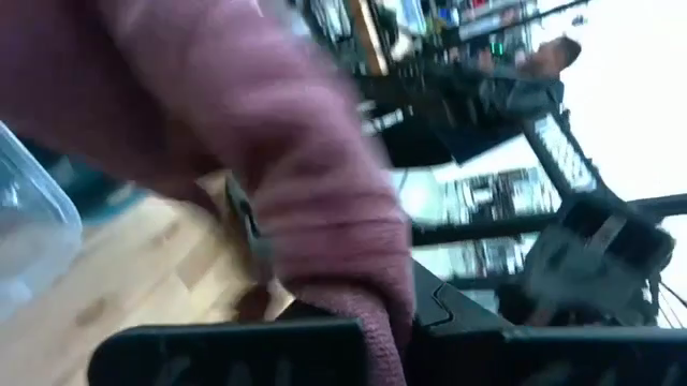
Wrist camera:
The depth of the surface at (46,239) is 22.1 cm.
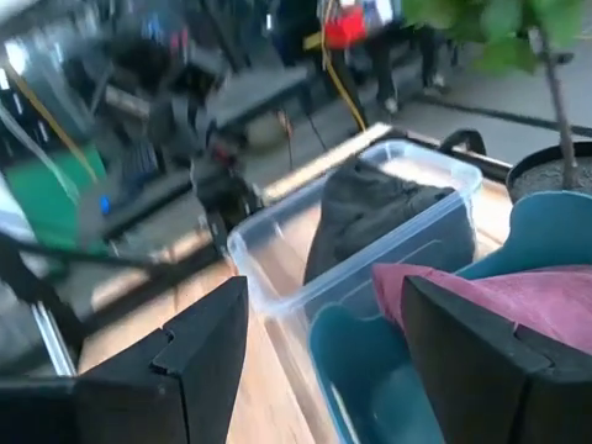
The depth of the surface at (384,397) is 39.8 cm.
